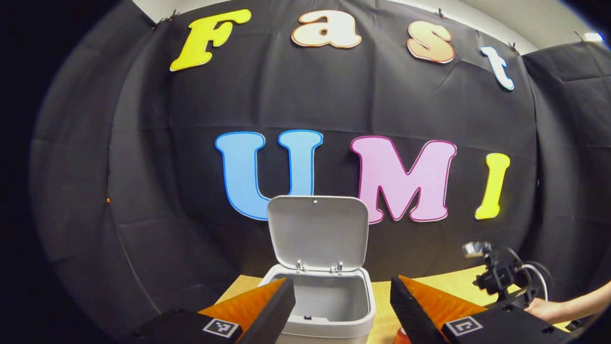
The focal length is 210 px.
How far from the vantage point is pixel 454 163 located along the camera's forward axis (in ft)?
1.883

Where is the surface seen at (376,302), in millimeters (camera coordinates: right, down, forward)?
(234, 534, 583)

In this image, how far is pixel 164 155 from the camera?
25.58 inches

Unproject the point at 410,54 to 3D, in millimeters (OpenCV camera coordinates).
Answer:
(339, -477, 555)

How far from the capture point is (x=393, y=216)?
0.625 m

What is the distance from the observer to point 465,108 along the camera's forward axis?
54.4 cm

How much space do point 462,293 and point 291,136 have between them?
0.906m

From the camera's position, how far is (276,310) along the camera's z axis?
98mm

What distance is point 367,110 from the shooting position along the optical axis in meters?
0.589

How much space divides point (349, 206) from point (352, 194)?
10.37 inches

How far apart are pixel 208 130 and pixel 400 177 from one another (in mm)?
642

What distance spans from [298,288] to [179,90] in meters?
0.807

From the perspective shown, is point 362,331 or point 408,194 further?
point 408,194

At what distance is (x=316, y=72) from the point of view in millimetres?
593

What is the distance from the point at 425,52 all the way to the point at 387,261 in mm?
898

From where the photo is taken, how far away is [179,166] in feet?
2.153

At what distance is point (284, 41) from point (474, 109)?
716mm

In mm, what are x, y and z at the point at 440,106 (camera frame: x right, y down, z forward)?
(434, -258, 556)

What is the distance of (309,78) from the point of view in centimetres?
59.6

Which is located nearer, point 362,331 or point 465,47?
point 362,331
